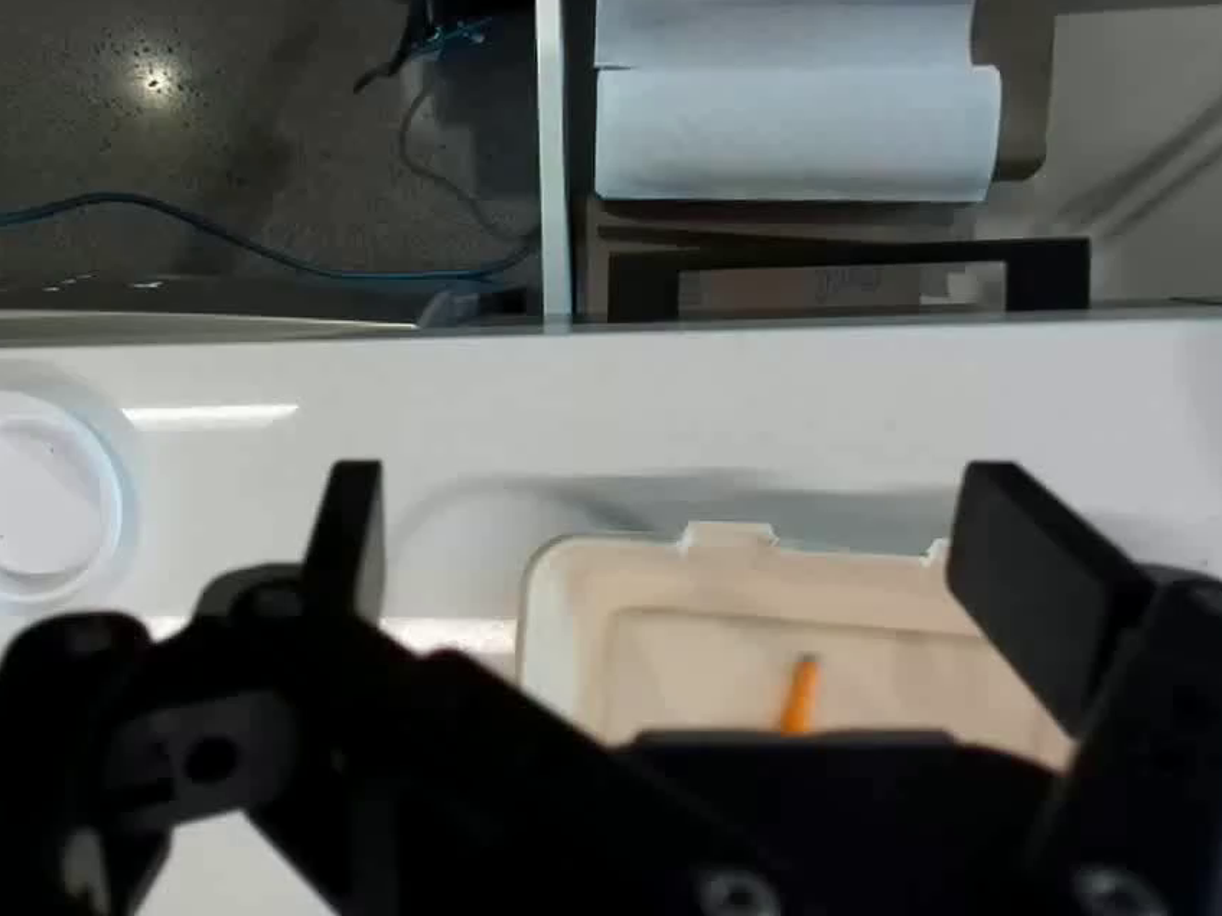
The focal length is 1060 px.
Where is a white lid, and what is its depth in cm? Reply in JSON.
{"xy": [12, 478], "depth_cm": 44.3}
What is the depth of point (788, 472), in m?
0.401
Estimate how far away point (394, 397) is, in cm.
41.8
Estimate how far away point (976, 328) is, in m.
0.385
